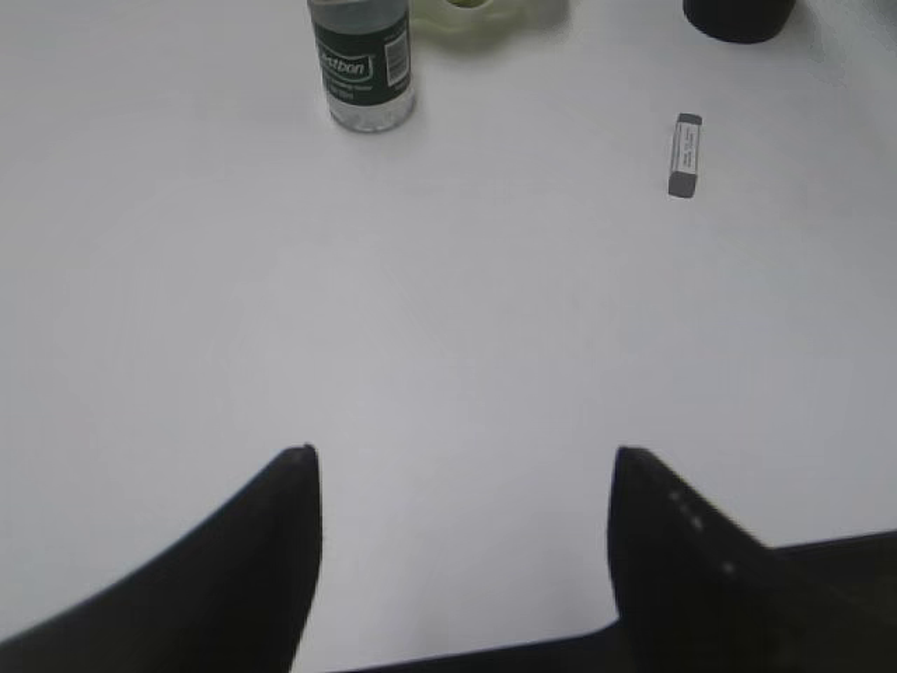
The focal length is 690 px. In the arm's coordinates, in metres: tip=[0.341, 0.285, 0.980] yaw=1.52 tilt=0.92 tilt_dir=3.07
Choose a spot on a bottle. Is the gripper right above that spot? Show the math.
Bottle: at (359, 34)
Spot straight below the gripper: (442, 648)
Offset right in the picture ≈ -0.054 m
Offset up in the picture ≈ 0.310 m
Picture right, in the arm's axes = (cos(yaw), sin(yaw)) = (cos(1.52), sin(1.52)) = (0.051, 0.999)
Picture up, in the arm's axes = (-sin(yaw), cos(yaw)) = (-0.999, 0.051)
Move = offset right × picture right + offset up × picture up = -0.054 × (0.051, 0.999) + 0.310 × (-0.999, 0.051) = (-0.312, -0.038) m
Goal = tip + move = (0.341, 0.285) + (-0.312, -0.038) = (0.029, 0.247) m
Distance to move = √((-0.312)² + (-0.038)²) = 0.314 m
Lined up (within 0.02 m)? 0.314 ≥ 0.02, so no
